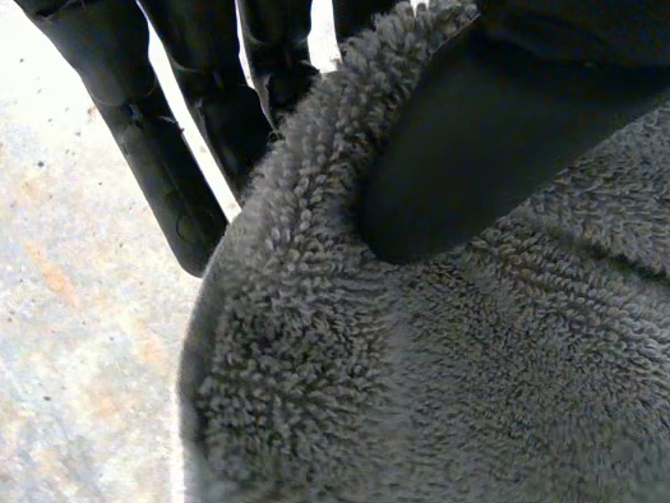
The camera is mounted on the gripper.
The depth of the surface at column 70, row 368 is 67.1 cm.
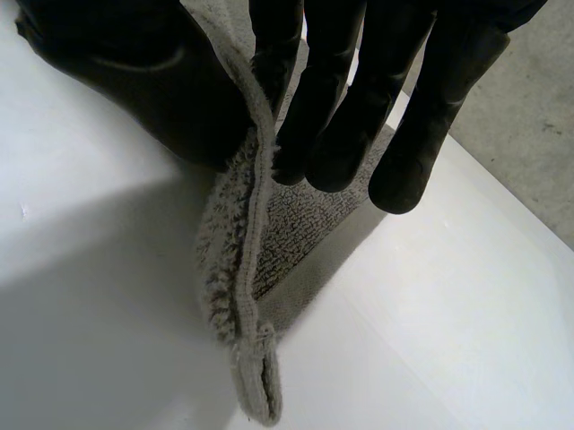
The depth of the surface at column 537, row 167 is 57.2 cm.
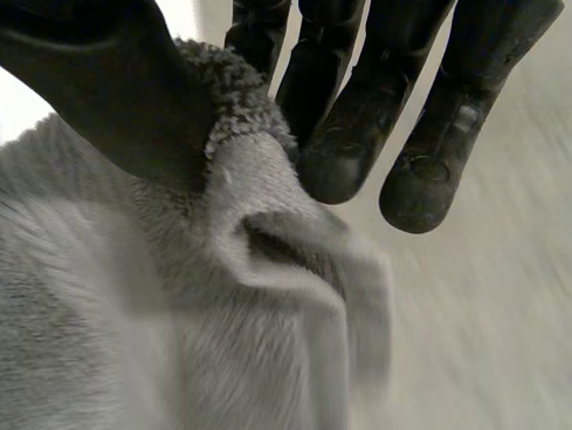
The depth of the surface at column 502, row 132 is 55.6 cm.
